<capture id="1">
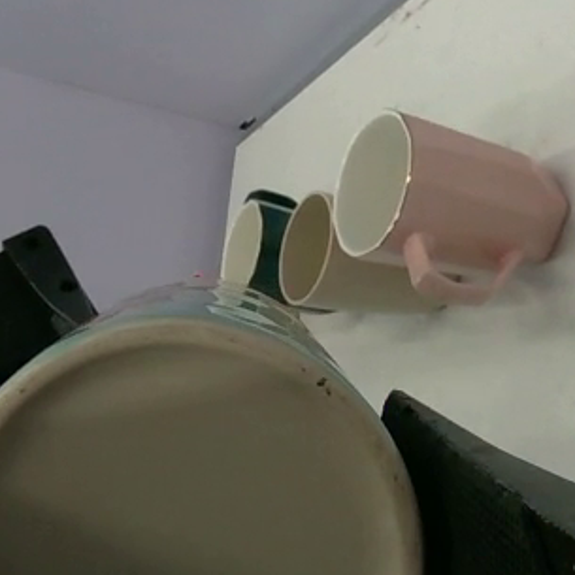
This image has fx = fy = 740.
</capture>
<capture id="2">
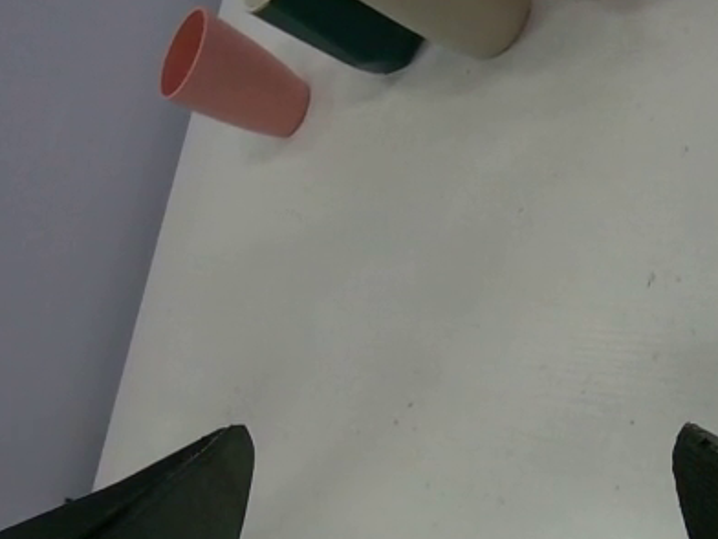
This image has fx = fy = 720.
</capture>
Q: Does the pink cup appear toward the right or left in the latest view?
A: Left.
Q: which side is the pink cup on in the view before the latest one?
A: Right.
